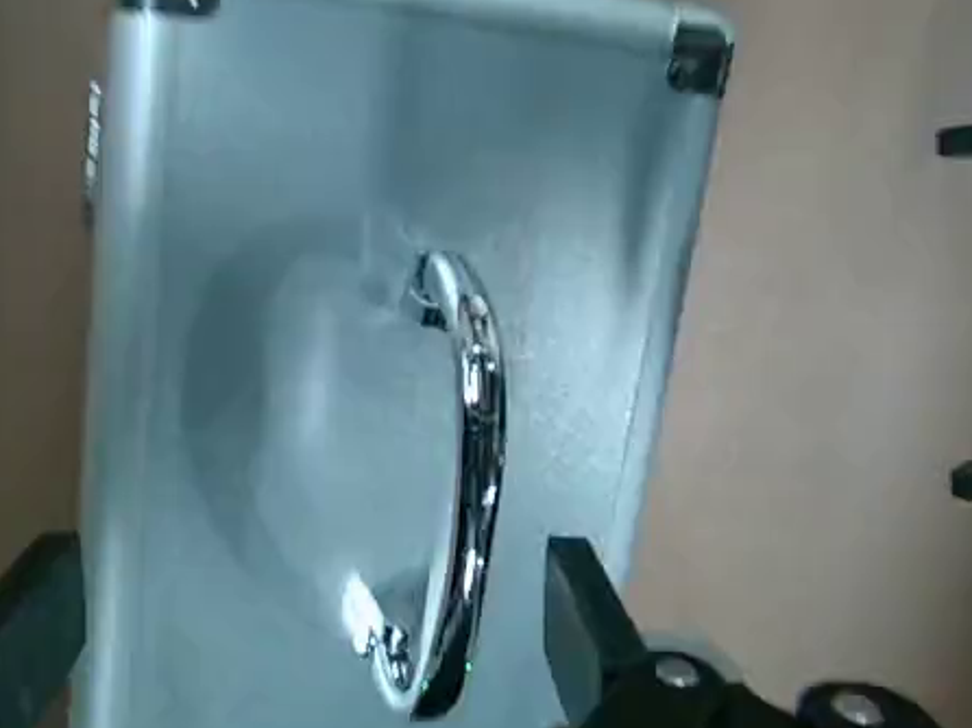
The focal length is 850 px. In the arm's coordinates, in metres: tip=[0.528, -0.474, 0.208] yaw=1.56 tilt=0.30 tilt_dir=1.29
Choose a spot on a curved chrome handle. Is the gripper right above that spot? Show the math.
Curved chrome handle: at (419, 676)
Spot straight below the gripper: (268, 439)
Offset right in the picture ≈ 0.025 m
Offset up in the picture ≈ -0.042 m
Picture right, in the arm's axes = (cos(yaw), sin(yaw)) = (cos(1.56), sin(1.56)) = (0.011, 1.000)
Picture up, in the arm's axes = (-sin(yaw), cos(yaw)) = (-1.000, 0.011)
Move = offset right × picture right + offset up × picture up = 0.025 × (0.011, 1.000) + (-0.042) × (-1.000, 0.011) = (0.042, 0.025) m
Goal = tip + move = (0.528, -0.474) + (0.042, 0.025) = (0.570, -0.449) m
Distance to move = √(0.042² + 0.025²) = 0.049 m
Lined up (within 0.02 m)? 0.049 ≥ 0.02, so no
